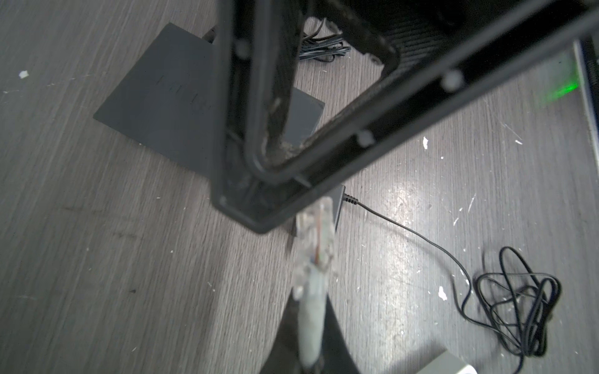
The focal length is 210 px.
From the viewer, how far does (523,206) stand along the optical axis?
22.2 cm

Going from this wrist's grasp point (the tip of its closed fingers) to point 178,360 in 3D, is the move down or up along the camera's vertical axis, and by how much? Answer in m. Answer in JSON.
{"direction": "down", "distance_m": 0.077}

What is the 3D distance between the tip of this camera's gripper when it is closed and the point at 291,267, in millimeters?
89

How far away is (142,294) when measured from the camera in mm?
164

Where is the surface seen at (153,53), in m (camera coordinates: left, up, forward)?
(0.134, 0.103, 0.183)

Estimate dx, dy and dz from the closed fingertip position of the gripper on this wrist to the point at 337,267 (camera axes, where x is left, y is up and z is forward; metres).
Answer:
(-0.028, -0.023, 0.091)

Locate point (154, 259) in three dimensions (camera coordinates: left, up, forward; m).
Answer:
(0.124, -0.062, 0.170)

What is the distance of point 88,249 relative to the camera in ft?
0.55

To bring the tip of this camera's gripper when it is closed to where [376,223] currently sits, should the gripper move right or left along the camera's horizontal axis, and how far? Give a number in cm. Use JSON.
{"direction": "right", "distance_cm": 6.6}

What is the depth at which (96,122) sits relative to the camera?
0.618ft

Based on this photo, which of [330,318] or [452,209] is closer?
[330,318]

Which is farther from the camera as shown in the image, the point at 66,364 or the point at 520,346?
the point at 520,346

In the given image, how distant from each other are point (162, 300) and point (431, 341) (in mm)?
226

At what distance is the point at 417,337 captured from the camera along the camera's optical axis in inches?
7.13

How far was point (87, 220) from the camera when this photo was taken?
17.0 centimetres

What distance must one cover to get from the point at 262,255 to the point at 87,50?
250mm

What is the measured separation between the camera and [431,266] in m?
0.20

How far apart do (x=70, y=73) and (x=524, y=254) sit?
46.9cm

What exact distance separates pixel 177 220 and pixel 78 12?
0.23 meters

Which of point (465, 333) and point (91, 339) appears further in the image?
point (465, 333)

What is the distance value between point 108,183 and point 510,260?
37.9 cm

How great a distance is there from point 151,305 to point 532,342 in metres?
0.32

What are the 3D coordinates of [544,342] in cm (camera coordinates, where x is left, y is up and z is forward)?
(-20.4, -13.3, 18.1)

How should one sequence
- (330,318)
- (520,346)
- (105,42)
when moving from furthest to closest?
(105,42)
(520,346)
(330,318)

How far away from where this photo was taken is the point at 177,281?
16.8cm

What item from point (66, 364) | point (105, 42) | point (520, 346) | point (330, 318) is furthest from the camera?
point (105, 42)

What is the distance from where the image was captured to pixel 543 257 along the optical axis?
21.1 centimetres
